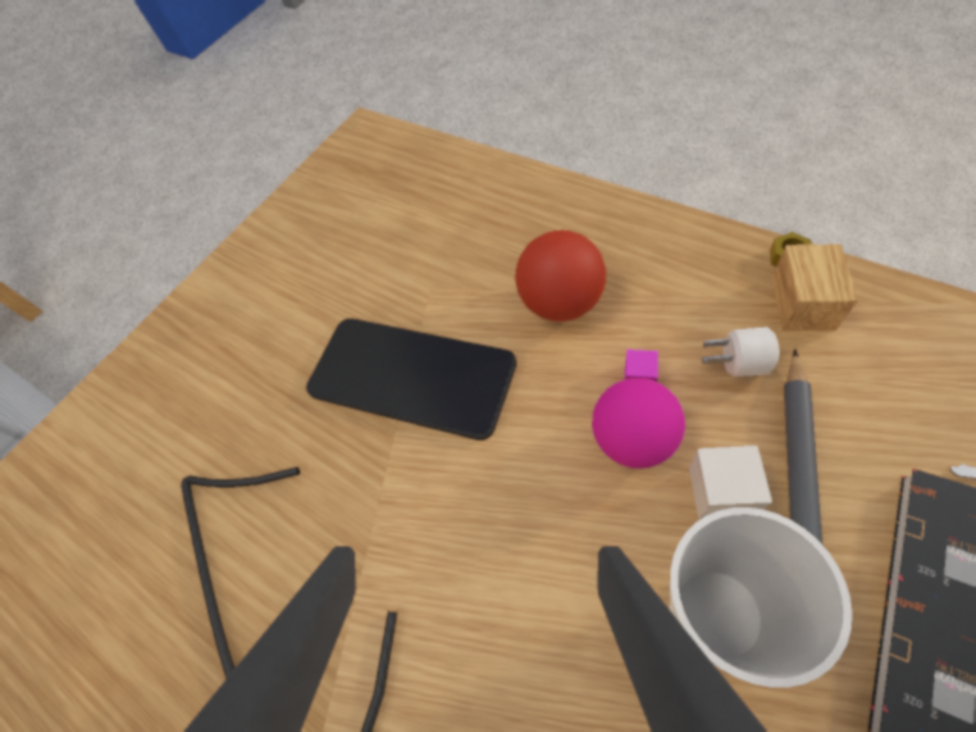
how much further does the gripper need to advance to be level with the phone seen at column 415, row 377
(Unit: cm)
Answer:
Around 27.2 cm to go.
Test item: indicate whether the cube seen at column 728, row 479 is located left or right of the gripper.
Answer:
Should be right.
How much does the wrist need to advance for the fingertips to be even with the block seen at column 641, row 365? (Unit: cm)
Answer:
Roughly 23.3 cm.
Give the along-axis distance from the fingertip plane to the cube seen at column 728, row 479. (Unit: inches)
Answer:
Roughly 6.6 in.
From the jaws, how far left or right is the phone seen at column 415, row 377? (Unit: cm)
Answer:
4.6 cm left, roughly.
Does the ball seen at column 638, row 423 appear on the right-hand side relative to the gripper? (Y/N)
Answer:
Y
